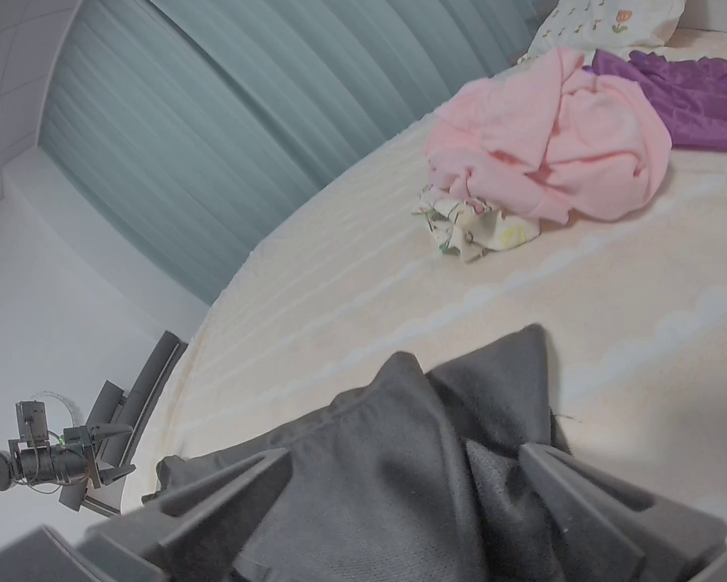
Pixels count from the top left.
depth reading for pixel x=183, y=253	200.9 cm
pixel x=332, y=221 depth	59.6 cm
closest between pixel x=633, y=244 and pixel x=592, y=428	pixel x=592, y=428
d(pixel x=183, y=253, pixel x=553, y=405)	253.1 cm
sensor-to-pixel x=265, y=342 distance	37.5 cm
measured depth of pixel x=574, y=226	14.6 cm
distance camera to pixel x=553, y=405	9.1 cm
